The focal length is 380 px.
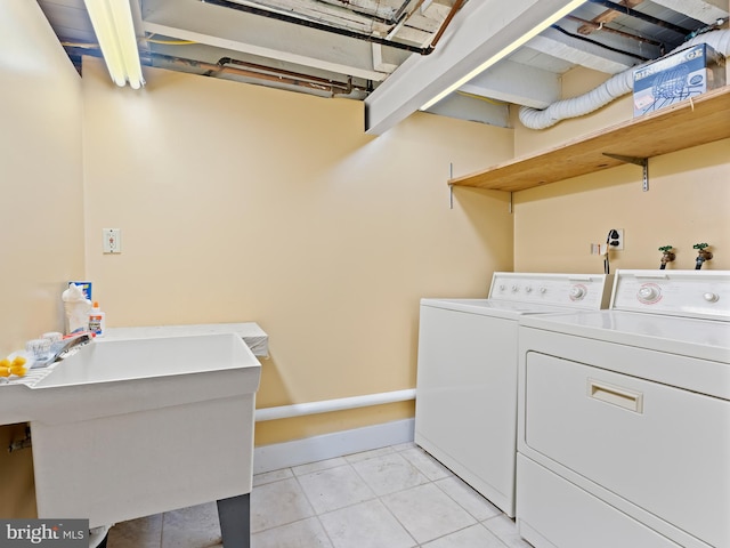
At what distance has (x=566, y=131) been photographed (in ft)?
7.72

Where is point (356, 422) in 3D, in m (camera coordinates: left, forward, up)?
(0.05, 2.25, -0.89)

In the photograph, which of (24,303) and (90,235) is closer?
(24,303)

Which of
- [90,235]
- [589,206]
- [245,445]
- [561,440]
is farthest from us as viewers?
[589,206]

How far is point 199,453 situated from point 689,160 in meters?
2.33

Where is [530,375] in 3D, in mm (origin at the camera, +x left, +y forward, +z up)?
(-665, 1505, -405)

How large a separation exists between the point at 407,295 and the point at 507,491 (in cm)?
115

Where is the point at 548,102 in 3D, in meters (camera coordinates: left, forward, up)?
(-1.14, 2.34, 1.07)

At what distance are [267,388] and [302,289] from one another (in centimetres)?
57

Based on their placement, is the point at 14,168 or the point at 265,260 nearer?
the point at 14,168

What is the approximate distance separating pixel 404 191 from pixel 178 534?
2044 mm

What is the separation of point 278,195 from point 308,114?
1.62 feet

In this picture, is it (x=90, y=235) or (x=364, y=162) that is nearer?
(x=90, y=235)

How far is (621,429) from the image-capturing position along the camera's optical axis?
3.86ft

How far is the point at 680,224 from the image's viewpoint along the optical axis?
1779mm

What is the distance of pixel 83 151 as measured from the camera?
168 centimetres

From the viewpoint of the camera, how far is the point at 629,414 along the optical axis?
116cm

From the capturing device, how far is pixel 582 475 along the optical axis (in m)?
1.28

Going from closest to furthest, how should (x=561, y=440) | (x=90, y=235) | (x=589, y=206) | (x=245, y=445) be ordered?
(x=245, y=445) < (x=561, y=440) < (x=90, y=235) < (x=589, y=206)

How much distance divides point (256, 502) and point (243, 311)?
0.91 metres

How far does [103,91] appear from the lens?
5.62 feet

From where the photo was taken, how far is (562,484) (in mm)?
1346

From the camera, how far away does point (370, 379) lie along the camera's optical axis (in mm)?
2268
